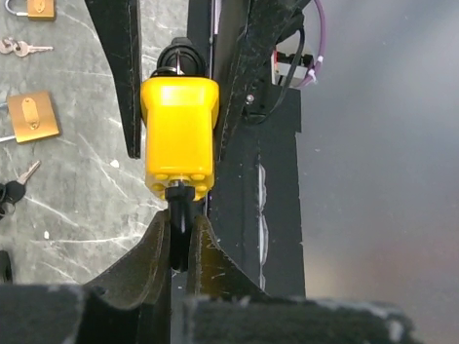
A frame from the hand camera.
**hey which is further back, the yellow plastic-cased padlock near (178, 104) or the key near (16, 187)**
the key

